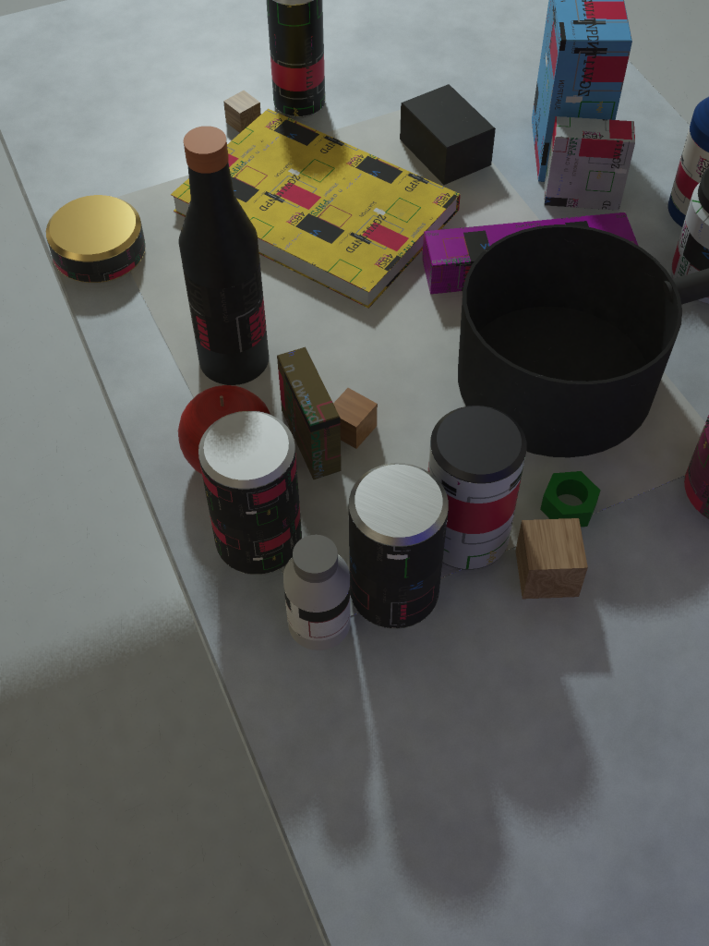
The estimated distance from the can at (396,544) to the surface at (630,71) is 72 cm.
The surface at (678,32) has a depth from the camera of 243 cm.
The photo places the box at (447,134) at a depth of 110 cm.
The distance between the lens and the can at (396,544) is 75 cm.
The camera's distance to the surface at (623,150) comes out to 105 cm.
The nearer to the camera, of the surface at (607,126) and the surface at (630,71), is the surface at (607,126).
The segment joining the surface at (607,126) and the box at (447,134) has a length of 15 cm.
